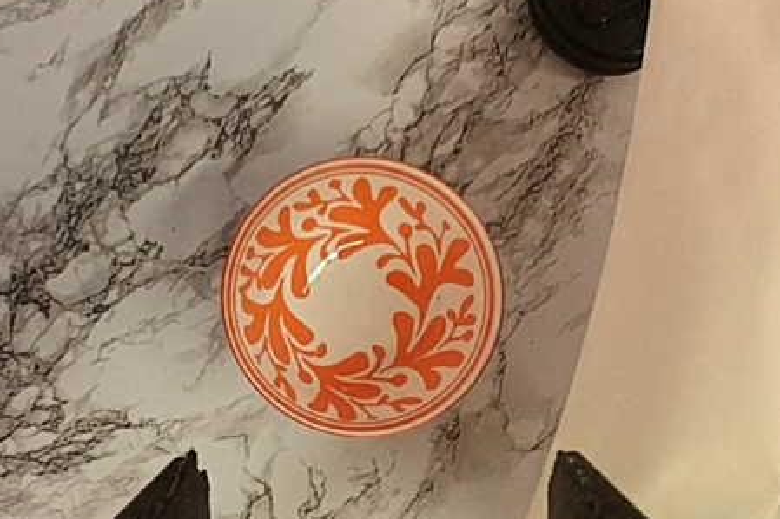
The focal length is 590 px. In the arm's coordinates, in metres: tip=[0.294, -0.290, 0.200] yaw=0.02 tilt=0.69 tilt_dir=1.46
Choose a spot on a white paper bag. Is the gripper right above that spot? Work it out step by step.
White paper bag: pixel (721, 306)
Where the gripper would land: (343, 396)
Error right in the picture ≈ 0.109 m
Error up in the picture ≈ 0.028 m
Picture right, in the arm's axes = (cos(yaw), sin(yaw)) = (cos(0.02), sin(0.02)) = (1.000, 0.020)
Picture up, in the arm's axes = (-sin(yaw), cos(yaw)) = (-0.020, 1.000)
Move = error right × picture right + error up × picture up = 0.109 × (1.000, 0.020) + 0.028 × (-0.020, 1.000) = (0.108, 0.030) m
New position = tip + move = (0.294, -0.290) + (0.108, 0.030) = (0.402, -0.260) m
Length of the move = √(0.108² + 0.030²) = 0.112 m
Lined up (within 0.02 m)? 0.112 ≥ 0.02, so no
